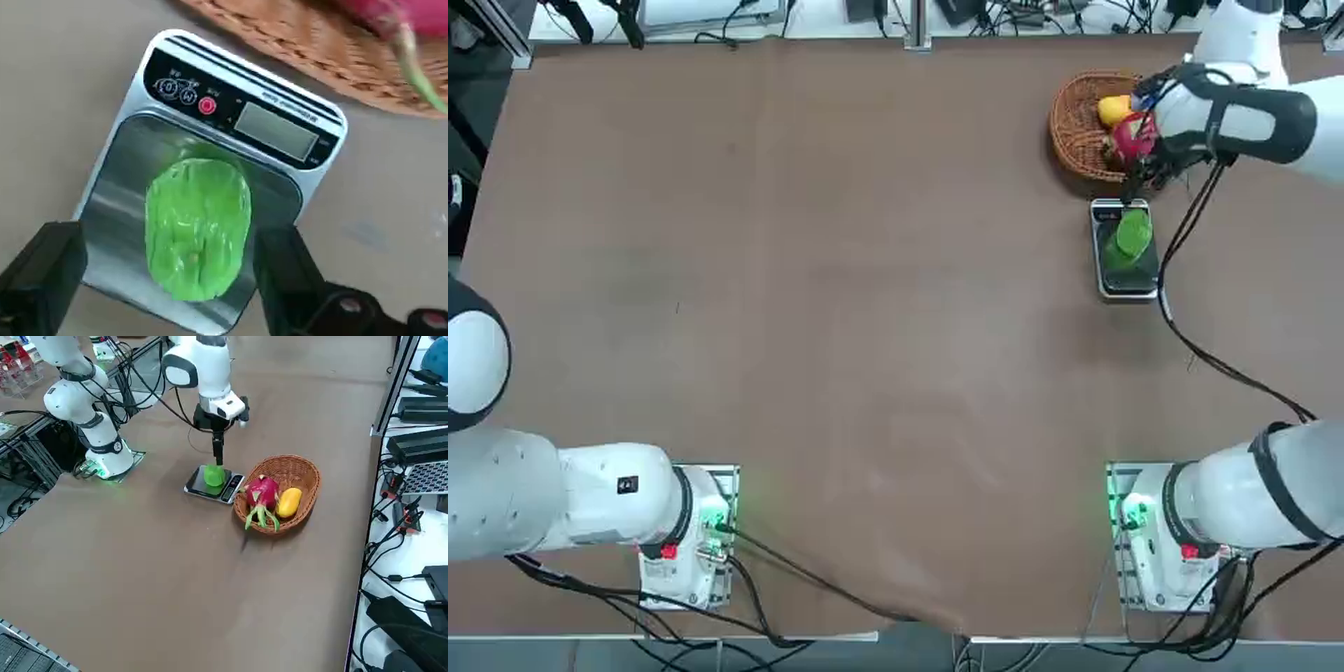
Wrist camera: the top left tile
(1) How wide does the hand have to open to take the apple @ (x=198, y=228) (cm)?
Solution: around 5.8 centimetres
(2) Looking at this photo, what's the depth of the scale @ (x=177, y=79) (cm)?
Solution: around 26.5 centimetres
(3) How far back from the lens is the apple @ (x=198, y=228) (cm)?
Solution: around 20.1 centimetres
